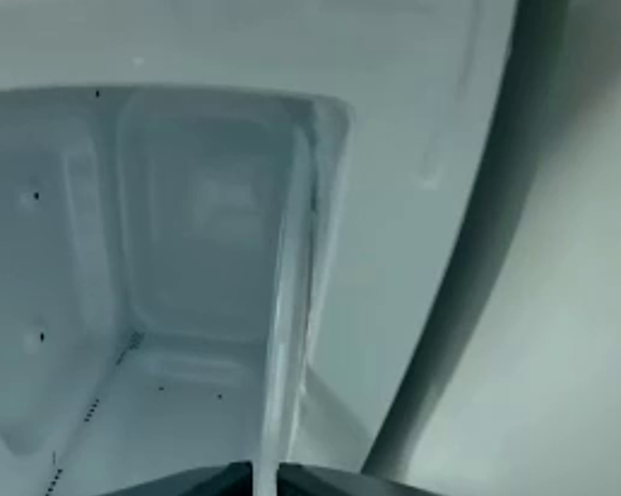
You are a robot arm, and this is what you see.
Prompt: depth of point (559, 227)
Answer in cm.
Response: 7.5 centimetres or so.

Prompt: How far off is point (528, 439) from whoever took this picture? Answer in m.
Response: The camera is 0.071 metres from point (528, 439).

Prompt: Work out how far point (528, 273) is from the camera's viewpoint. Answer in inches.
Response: 3.3 inches.

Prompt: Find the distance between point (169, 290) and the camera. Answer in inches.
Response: Approximately 14.9 inches.

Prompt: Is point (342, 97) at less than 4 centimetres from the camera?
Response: no

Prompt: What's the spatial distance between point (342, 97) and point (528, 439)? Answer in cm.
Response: Looks like 8.4 centimetres.

